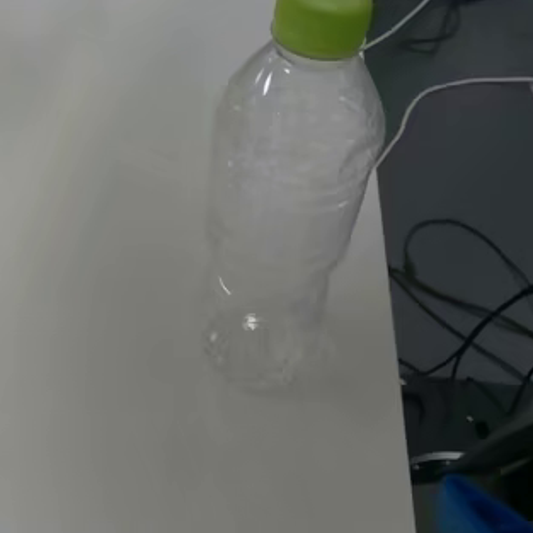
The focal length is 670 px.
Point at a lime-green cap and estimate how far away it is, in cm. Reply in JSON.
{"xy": [320, 17], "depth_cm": 20.8}
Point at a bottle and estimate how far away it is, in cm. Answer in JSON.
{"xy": [295, 145], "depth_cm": 23.3}
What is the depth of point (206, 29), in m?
0.577
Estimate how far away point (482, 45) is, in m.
1.978
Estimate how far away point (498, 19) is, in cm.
207.3
